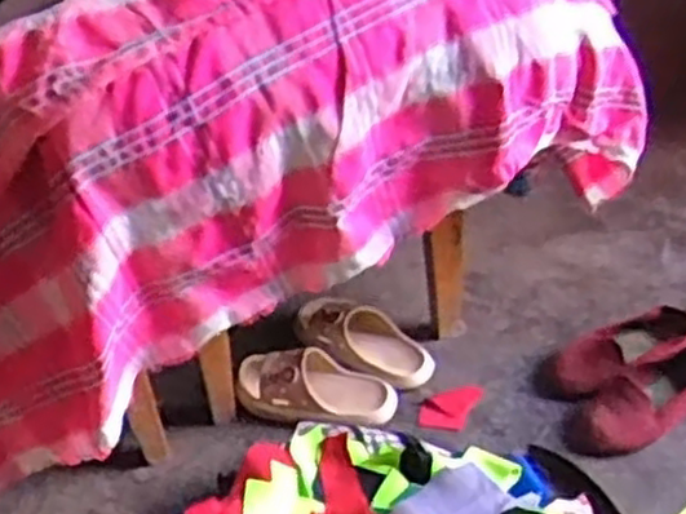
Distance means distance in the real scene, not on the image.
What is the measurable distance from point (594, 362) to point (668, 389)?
3.96 inches

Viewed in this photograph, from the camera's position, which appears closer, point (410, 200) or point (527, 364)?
point (410, 200)

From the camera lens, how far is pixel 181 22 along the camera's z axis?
35.01 inches

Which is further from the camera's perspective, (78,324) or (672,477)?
(672,477)

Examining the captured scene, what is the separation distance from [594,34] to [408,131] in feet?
0.86

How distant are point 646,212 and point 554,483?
588 millimetres

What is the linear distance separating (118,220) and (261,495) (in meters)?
0.38

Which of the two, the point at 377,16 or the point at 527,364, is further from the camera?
the point at 527,364

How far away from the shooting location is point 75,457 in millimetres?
1042

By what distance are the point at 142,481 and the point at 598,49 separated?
2.484 feet

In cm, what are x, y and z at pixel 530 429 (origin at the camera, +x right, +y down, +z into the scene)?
(24.3, 22.4, 125.3)

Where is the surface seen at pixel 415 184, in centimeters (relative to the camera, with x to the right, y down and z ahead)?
(7.5, -7.6, 99.8)

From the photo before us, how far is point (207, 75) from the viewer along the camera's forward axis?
88.7 cm

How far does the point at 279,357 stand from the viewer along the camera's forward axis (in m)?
1.28

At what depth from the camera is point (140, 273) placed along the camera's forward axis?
0.95 m

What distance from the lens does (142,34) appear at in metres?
0.89

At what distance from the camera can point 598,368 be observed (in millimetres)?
1303

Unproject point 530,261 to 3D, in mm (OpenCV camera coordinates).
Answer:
(289, 7, 1492)

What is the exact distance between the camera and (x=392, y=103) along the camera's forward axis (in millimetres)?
949

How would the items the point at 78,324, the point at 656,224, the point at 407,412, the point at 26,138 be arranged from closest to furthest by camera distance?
the point at 26,138 < the point at 78,324 < the point at 407,412 < the point at 656,224

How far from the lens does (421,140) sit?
0.98m

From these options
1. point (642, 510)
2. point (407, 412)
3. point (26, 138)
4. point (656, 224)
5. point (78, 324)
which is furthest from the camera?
point (656, 224)

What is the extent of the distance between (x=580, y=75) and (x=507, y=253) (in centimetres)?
50.0
